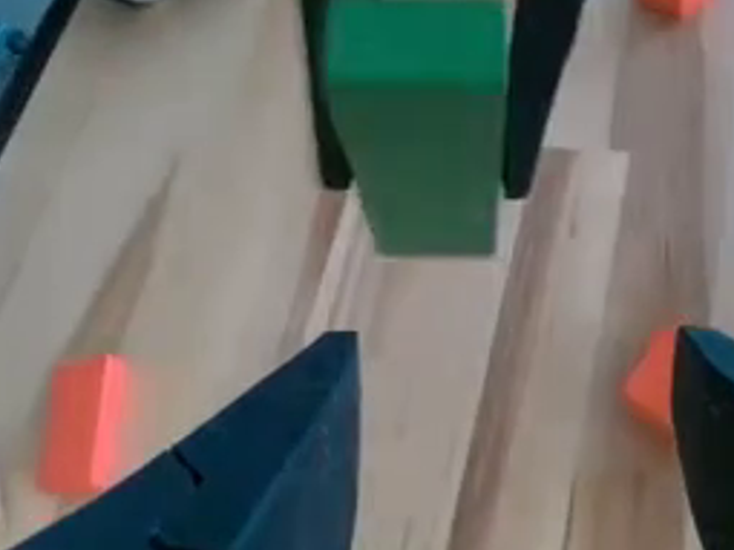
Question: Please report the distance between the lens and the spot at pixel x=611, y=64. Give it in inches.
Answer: About 17.4 inches.

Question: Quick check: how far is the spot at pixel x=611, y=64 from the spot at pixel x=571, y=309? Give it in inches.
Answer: It comes to 5.1 inches.

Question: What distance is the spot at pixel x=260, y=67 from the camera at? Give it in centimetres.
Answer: Close to 52.1 centimetres.

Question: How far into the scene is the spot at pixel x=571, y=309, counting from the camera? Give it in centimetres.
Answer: About 39.7 centimetres.

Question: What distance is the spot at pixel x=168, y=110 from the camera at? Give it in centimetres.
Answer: 53.1 centimetres, roughly.

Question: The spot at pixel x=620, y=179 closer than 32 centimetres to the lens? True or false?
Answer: false

